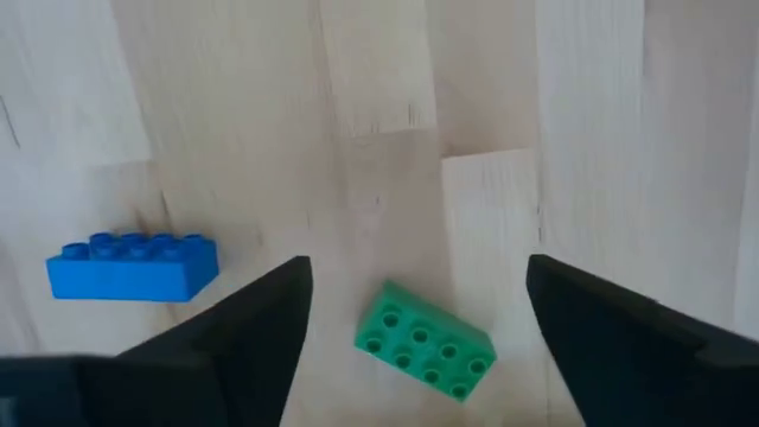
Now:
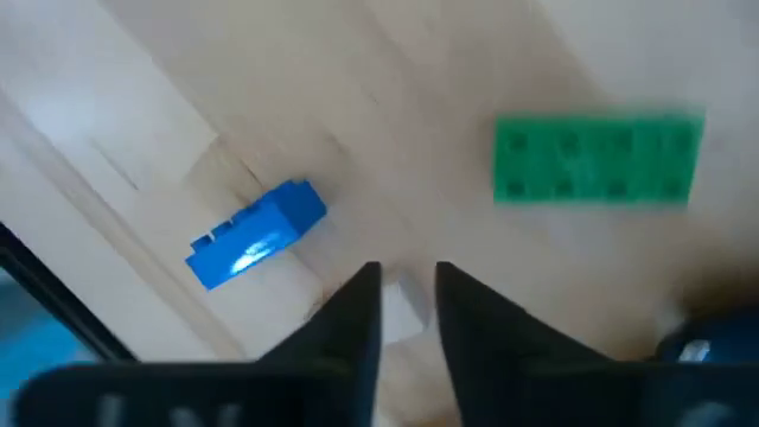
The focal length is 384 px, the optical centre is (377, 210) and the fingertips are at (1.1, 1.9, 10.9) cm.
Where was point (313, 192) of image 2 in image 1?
[215, 254]
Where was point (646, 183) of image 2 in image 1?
[448, 382]
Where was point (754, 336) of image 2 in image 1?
out of view
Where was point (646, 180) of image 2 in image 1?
[449, 380]
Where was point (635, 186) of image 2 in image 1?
[441, 380]
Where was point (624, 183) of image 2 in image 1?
[437, 375]
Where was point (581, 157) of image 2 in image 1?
[425, 343]
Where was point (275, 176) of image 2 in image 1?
[188, 223]
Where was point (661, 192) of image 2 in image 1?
[451, 392]
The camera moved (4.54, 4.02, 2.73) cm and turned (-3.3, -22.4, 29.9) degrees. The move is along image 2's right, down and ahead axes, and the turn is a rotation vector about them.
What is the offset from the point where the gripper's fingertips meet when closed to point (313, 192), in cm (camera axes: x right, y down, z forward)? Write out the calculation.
In image 1: (215, 254)
Lens distortion: small
Without the rotation = (215, 254) rotated by (3.3, 22.4, -29.9) degrees = (402, 263)
Shift in x = 402 - 313 = 89 px
Pixels from centre = 402 - 377 = 25 px
Depth = (focal length · move right - pixels from centre · move ahead) / shift = (384 · 4.54 - 25 · 2.73) / 89 = (1743.36 - 68.25) / 89 = 1675.11 / 89 = 18.8 cm
Right of the camera = (x - centre x) · depth / focal length = (313 - 377) · 18.8 / 384 = -3.1 cm
Down from the camera = (y - centre y) · depth / focal length = (192 - 210) · 18.8 / 384 = -0.9 cm
From the fingertips = (right, down, depth) - fingertips = (-3.1, -0.9, 18.8) - (1.1, 1.9, 10.9) = (-4.2, -2.8, 7.9) cm
Would the fingertips close on that exact spot? no
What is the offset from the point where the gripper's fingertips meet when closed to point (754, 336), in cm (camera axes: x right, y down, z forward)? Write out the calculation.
In image 1: out of view, so can't triangulate
Depth by eye ≈ 13.9 cm
Right of the camera ≈ 13.8 cm
Down from the camera ≈ 4.6 cm
From the fingertips = (right, down, depth) - fingertips = (13.8, 4.6, 13.9) - (1.1, 1.9, 10.9) = (12.7, 2.7, 3.0) cm
Would the fingertips close on that exact spot? no
